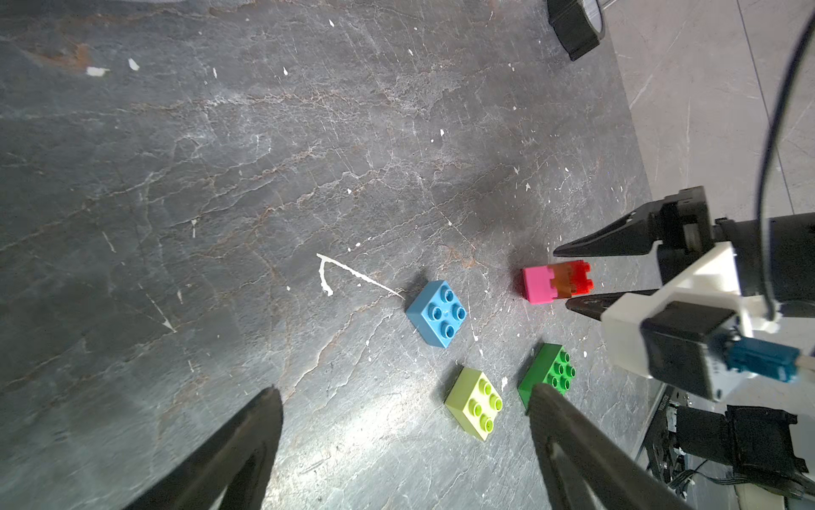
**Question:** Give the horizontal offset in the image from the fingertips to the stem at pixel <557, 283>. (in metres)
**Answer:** Something like 0.144 m to the right.

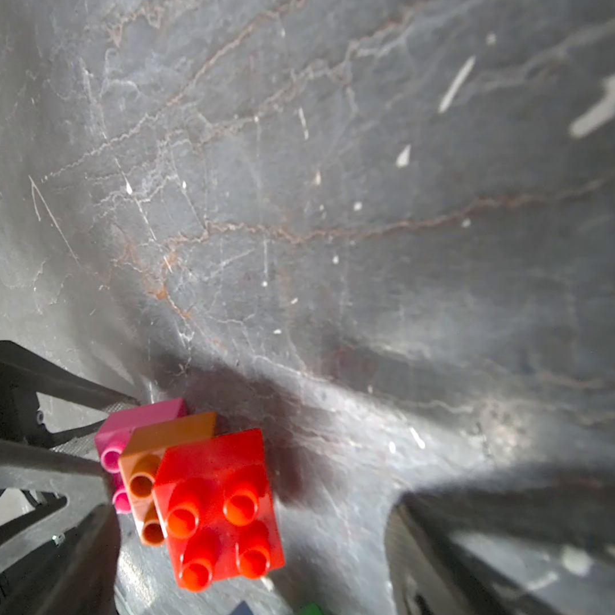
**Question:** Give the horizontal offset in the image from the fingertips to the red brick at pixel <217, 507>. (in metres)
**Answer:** Something like 0.012 m to the left.

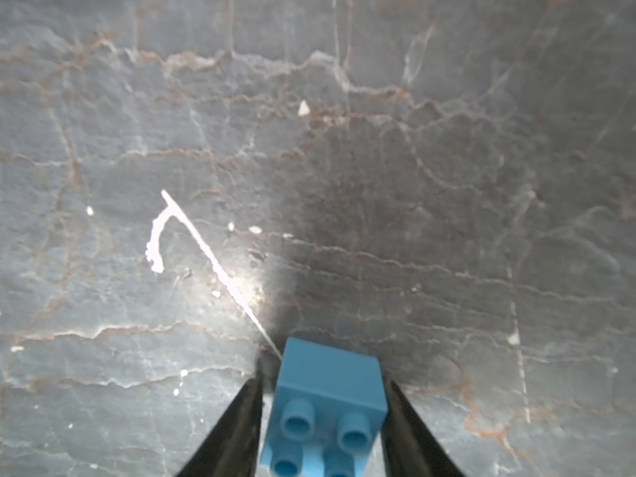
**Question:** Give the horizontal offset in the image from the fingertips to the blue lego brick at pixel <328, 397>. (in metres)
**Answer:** Something like 0.001 m to the right.

